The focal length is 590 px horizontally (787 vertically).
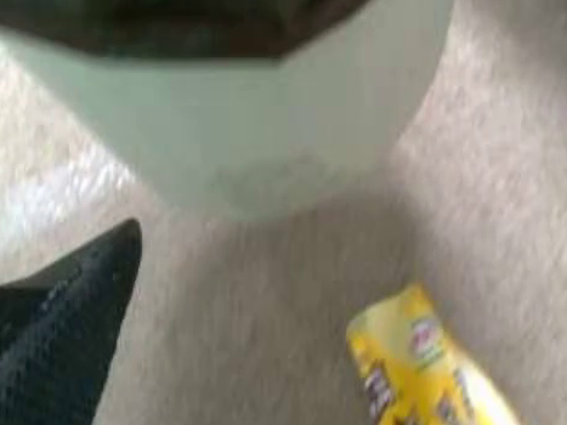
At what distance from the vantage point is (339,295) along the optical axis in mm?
357

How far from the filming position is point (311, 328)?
351 millimetres

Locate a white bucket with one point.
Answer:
[273,123]

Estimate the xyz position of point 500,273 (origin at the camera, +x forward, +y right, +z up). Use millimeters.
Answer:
(342, 132, -28)

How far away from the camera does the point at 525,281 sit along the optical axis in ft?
1.107

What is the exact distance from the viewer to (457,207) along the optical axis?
0.369 m

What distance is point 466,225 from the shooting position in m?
0.362

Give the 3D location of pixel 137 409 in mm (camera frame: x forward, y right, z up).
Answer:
(345, -82, -85)

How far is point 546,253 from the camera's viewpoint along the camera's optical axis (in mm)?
343

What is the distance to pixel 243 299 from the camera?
1.206 ft

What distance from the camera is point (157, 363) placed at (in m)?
0.356
